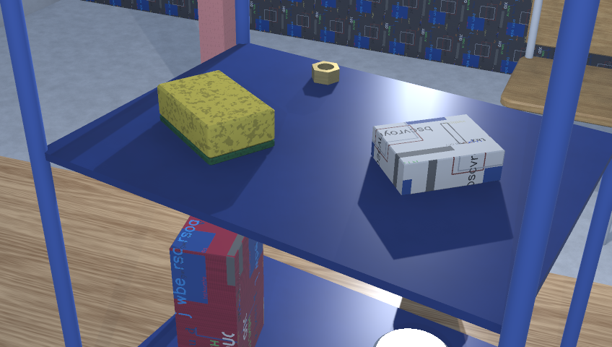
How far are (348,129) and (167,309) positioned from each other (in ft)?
1.212

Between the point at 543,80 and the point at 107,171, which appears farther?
the point at 543,80

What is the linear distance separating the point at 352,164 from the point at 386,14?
340.5cm

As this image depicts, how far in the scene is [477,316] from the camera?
485 mm

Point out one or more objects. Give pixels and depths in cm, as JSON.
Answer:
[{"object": "nut", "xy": [325, 72], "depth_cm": 77.1}, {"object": "sponge", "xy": [216, 116], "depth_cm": 63.4}]

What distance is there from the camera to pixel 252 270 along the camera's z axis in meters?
0.810

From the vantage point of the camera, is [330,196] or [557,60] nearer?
[557,60]

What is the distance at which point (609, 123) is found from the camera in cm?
239.9

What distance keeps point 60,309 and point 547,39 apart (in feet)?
7.781

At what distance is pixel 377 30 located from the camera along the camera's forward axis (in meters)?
3.995

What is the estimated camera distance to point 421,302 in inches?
19.84

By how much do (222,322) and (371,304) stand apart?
225 millimetres

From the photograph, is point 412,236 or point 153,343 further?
point 153,343

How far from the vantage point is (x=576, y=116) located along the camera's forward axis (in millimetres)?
2431

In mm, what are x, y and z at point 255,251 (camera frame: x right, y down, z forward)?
(-53, 81, 809)

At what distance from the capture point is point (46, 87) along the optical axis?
3599mm

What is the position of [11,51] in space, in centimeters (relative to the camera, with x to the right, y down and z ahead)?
(-22.7, -9.4, 60.2)

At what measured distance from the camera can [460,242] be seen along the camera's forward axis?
1.808 ft
